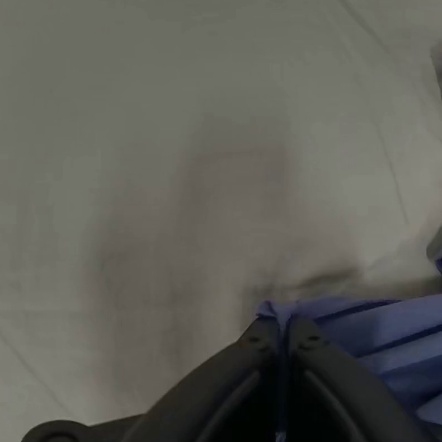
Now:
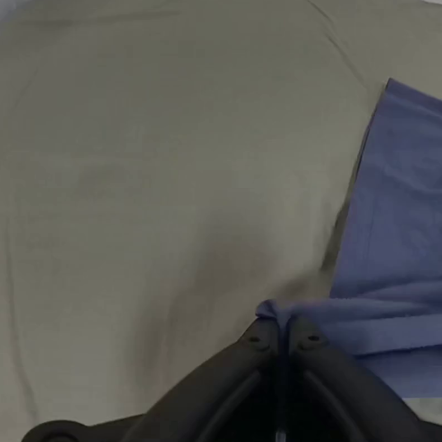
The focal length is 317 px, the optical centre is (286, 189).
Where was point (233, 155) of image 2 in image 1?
[88, 169]
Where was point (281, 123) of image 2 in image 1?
[177, 91]
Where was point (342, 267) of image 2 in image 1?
hidden
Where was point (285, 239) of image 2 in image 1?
[160, 346]
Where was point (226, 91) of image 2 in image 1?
[105, 44]
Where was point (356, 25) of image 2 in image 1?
out of view
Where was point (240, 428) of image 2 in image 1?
on the gripper
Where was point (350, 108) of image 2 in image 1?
[305, 46]
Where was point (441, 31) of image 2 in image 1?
out of view
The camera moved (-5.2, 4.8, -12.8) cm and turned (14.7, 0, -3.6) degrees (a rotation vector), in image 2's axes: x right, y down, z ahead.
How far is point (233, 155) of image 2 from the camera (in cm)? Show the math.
Same point in image 1: (88, 169)
Lens distortion: too large to triangulate
Depth by eye ≈ 26.2 cm
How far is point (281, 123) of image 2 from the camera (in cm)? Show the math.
Same point in image 1: (177, 91)
Lens distortion: too large to triangulate
Depth by eye ≈ 29.6 cm
